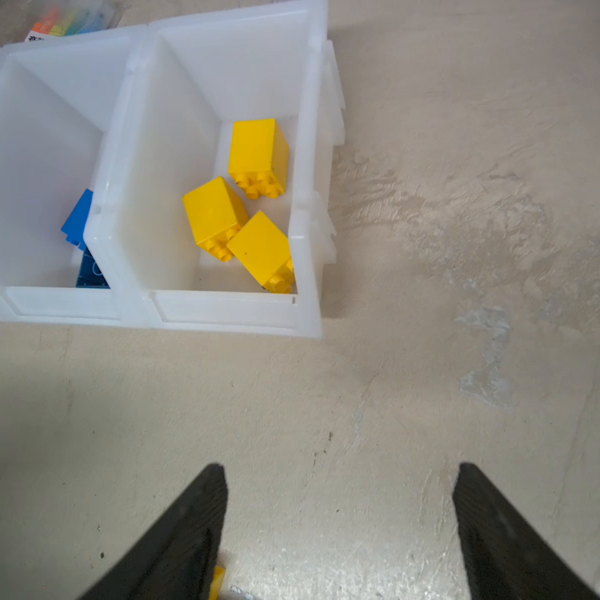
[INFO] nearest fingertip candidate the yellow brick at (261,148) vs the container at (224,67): The yellow brick
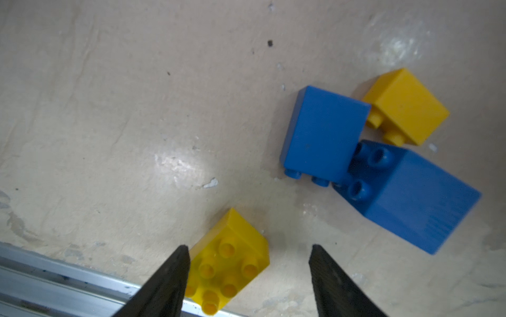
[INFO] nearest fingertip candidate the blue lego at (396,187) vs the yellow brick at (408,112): The blue lego
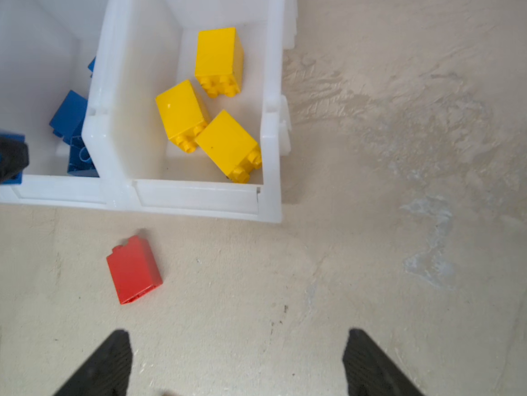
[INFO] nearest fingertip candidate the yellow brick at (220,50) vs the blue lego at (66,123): The yellow brick
